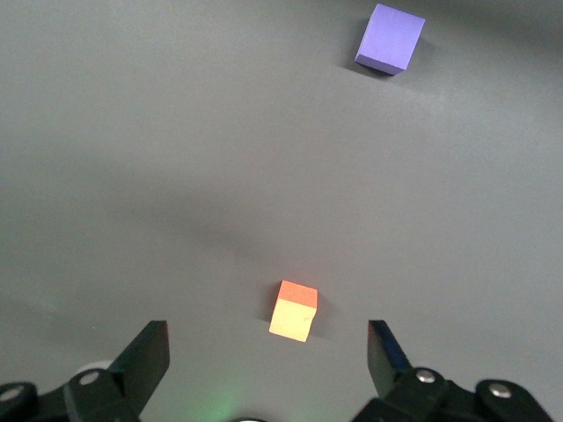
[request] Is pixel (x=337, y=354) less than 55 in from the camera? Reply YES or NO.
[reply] YES
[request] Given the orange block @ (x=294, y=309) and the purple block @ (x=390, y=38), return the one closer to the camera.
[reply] The purple block
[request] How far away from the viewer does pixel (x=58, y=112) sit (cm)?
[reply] 53.0 cm
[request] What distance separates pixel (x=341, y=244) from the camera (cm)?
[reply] 54.3 cm
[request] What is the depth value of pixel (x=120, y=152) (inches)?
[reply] 21.2 in
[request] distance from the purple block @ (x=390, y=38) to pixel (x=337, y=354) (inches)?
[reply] 19.6 in
